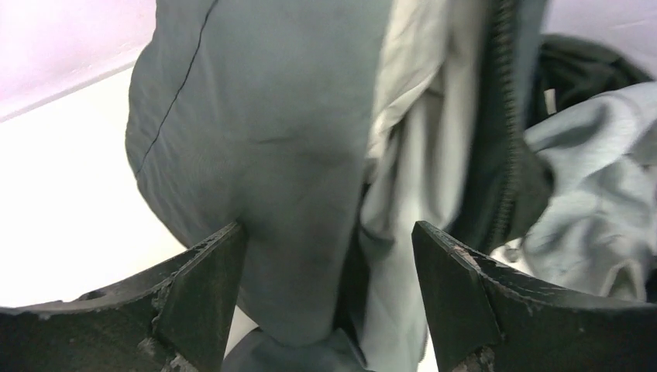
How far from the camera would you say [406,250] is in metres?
0.166

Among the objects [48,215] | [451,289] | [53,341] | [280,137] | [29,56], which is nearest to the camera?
[53,341]

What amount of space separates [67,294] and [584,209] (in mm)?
599

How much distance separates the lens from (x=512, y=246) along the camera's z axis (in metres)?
0.441

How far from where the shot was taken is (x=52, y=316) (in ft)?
0.155

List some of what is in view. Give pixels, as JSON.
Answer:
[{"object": "zipper", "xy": [510, 129]}]

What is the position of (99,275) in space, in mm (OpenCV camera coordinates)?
(-247, 93, 350)

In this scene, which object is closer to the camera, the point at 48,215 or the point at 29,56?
the point at 48,215

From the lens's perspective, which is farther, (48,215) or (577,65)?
(577,65)

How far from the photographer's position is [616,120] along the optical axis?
15.51 inches

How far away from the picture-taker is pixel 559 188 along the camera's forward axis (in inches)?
16.49

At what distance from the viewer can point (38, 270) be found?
13.53 inches

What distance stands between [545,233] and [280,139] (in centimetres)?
43.2

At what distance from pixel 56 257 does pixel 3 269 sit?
0.149 ft

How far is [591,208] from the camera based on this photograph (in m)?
0.421

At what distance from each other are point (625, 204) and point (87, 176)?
0.703 meters

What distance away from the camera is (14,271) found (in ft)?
1.117

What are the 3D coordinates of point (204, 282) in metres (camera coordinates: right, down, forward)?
(-0.039, 0.029, 0.101)
